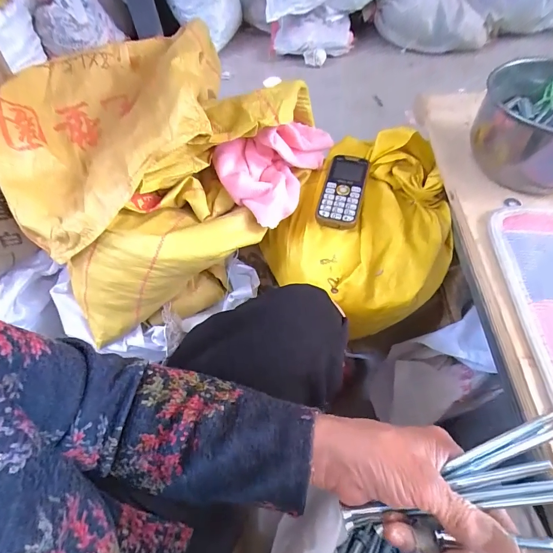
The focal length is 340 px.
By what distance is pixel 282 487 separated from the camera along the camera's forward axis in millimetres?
265

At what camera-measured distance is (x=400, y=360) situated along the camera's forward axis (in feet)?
1.895

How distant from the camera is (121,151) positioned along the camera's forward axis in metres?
0.403

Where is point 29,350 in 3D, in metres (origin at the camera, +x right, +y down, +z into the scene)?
(-0.174, 0.052, 0.240)

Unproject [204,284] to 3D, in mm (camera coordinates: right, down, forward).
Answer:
(-120, 12, 562)

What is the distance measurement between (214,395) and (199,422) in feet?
0.080

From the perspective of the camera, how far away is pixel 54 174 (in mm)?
440

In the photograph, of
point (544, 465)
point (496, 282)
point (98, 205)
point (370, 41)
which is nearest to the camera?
point (544, 465)

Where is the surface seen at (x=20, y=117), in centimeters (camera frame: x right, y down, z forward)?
(-32.0, -19.9, 42.5)

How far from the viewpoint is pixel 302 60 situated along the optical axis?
5.675 feet

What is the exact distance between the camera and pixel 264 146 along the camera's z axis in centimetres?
46.7

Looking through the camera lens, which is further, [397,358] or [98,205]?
[397,358]

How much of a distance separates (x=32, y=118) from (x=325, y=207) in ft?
1.320

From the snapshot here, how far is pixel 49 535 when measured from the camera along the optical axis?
191mm

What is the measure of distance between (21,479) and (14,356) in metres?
0.076

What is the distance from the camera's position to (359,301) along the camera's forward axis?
45.7 centimetres

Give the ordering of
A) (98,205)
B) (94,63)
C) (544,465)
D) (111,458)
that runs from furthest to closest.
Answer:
1. (94,63)
2. (98,205)
3. (111,458)
4. (544,465)

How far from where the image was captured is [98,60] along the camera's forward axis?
1.614 ft

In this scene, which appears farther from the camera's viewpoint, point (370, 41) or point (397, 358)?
point (370, 41)

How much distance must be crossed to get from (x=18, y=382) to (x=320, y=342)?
262mm

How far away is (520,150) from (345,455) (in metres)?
0.414

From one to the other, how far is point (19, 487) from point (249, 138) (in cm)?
41.7
